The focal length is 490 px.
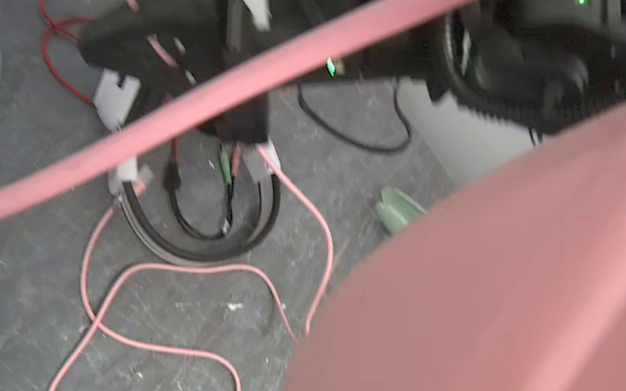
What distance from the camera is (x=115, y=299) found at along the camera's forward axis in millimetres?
431

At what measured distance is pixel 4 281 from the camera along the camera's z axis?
0.39 m

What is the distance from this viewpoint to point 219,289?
48.5 centimetres

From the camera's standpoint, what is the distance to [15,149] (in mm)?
445

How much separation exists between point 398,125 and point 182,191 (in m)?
0.36

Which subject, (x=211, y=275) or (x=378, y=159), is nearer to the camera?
(x=211, y=275)

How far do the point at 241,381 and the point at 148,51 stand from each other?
30.1 centimetres

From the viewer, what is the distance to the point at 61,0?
538 millimetres

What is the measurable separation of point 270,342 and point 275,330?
1.3cm

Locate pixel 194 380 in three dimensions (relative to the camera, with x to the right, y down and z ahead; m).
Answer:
(-0.107, 0.157, 0.434)

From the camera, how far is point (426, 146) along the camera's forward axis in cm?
75.3

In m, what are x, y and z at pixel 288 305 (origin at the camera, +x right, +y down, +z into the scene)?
(-0.026, 0.111, 0.517)

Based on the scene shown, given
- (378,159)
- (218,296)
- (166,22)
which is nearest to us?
(166,22)

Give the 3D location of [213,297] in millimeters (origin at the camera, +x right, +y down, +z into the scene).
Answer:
(-97, 96, 478)

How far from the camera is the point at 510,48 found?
0.23 m

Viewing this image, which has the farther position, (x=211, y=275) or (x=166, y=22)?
(x=211, y=275)

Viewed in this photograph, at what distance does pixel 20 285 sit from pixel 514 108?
0.39 meters

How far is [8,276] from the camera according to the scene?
1.302 ft

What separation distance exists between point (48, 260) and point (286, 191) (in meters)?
0.26

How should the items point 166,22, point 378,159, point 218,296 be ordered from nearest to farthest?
point 166,22, point 218,296, point 378,159

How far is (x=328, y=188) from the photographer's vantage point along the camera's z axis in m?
0.61

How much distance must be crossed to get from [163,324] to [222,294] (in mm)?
66
